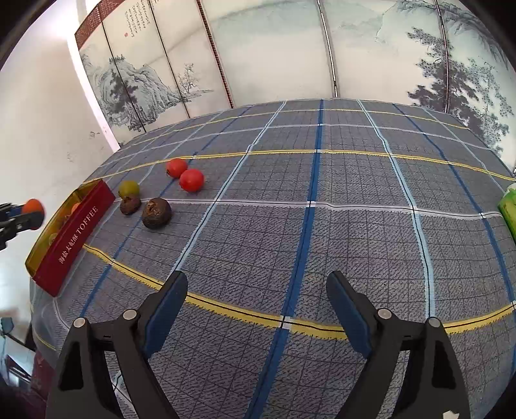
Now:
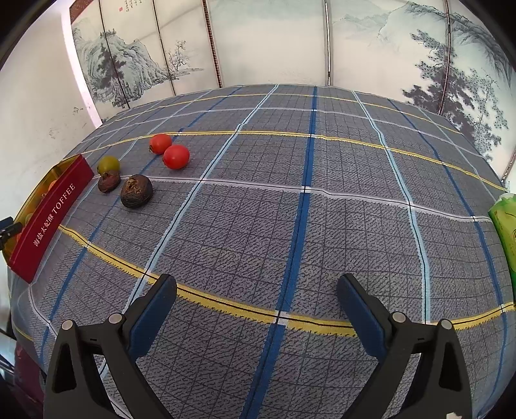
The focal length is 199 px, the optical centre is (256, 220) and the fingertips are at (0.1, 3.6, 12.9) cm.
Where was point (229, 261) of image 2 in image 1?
[240, 273]
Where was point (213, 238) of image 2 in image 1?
[226, 253]
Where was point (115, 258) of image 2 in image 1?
[138, 273]
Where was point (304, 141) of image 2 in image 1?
[310, 157]
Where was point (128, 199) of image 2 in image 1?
[149, 221]
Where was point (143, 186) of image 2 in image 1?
[162, 208]
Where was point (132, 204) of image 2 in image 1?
[152, 225]
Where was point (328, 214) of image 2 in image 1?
[332, 226]
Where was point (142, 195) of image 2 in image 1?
[162, 217]
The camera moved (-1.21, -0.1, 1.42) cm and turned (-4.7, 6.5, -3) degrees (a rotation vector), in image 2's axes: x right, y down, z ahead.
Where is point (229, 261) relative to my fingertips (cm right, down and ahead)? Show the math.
Match in image 1: (240, 273)
Lens distortion: small
Corrected for the turn = (240, 273) rotated by (4.7, -6.5, 3) degrees = (215, 255)
Parallax in x = 215 - 229 = -14 px
Pixels from centre = 215 - 256 = -41 px
Depth = (focal length * move right - pixels from centre * move ahead) / parallax = (199 * (-1.21) - (-41) * 1.42) / (-14) = (-240.79 - (-58.22)) / (-14) = -182.57 / (-14) = 13.0 cm
Right of the camera ~ -1.9 cm
Down from the camera ~ 2.8 cm
From the fingertips = (right, down, depth) - fingertips = (-1.9, 2.8, 13.0) - (0.1, 3.6, 12.9) = (-2.0, -0.8, 0.1) cm
If I closed now, would that point be between the fingertips? yes
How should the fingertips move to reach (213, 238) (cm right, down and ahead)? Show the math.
Match in image 1: (226, 253)
Lens distortion: small
Corrected for the turn = (226, 253) rotated by (4.7, -6.5, 3) degrees = (202, 235)
Parallax in x = 202 - 213 = -11 px
Pixels from centre = 202 - 256 = -54 px
Depth = (focal length * move right - pixels from centre * move ahead) / parallax = (199 * (-1.21) - (-54) * 1.42) / (-11) = (-240.79 - (-76.68)) / (-11) = -164.11 / (-11) = 14.9 cm
Right of the camera = (x - centre x) * depth / focal length = (213 - 256) * 14.9 / 199 = -3.2 cm
Down from the camera = (y - centre y) * depth / focal length = (238 - 220) * 14.9 / 199 = 1.3 cm
From the fingertips = (right, down, depth) - fingertips = (-3.2, 1.3, 14.9) - (0.1, 3.6, 12.9) = (-3.3, -2.3, 2.0) cm
If I closed now, would that point be between the fingertips? no
